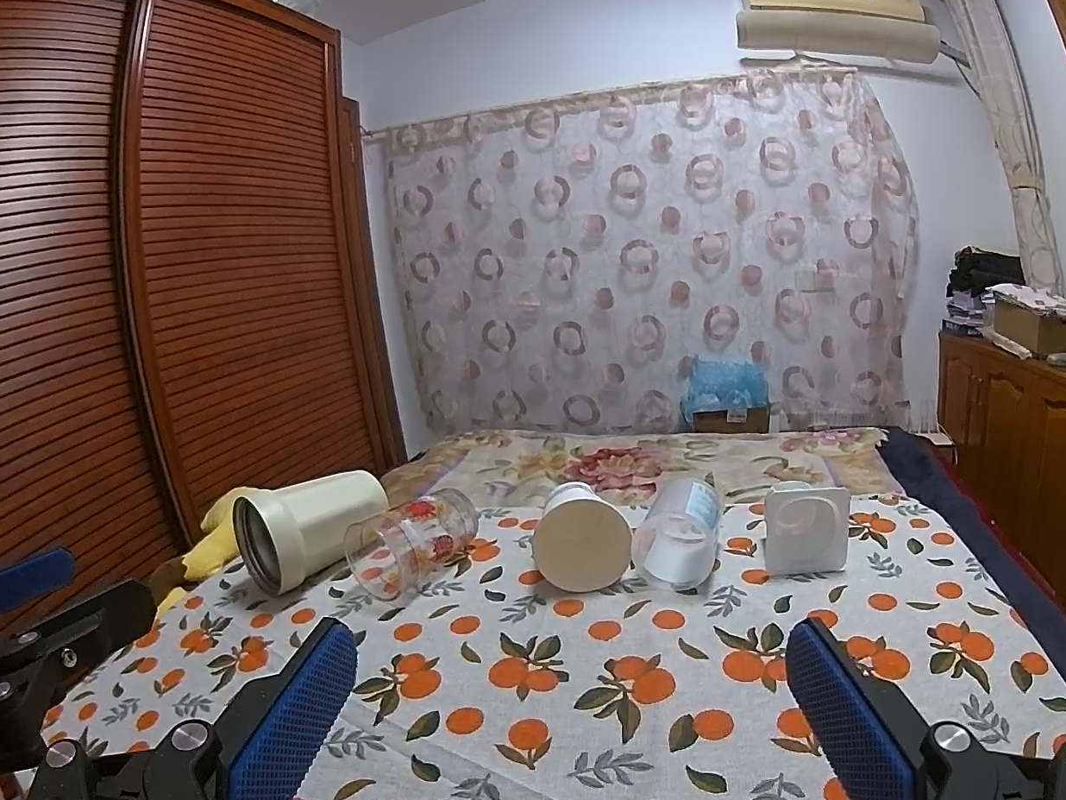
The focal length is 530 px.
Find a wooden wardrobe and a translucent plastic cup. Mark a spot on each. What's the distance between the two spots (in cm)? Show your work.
Wooden wardrobe: pixel (130, 290), depth ≈ 67.1 cm
Translucent plastic cup: pixel (398, 547), depth ≈ 37.2 cm
Difference in the image plane ≈ 77.7 cm
Depth difference = 67.1 − 37.2 = 29.9 cm
Distance = √(difference in the image plane² + depth difference²) = √(77.7² + 29.9²) = 83.3 cm
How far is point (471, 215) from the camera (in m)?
2.12
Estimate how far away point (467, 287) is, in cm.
224.9
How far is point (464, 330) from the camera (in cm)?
232.6
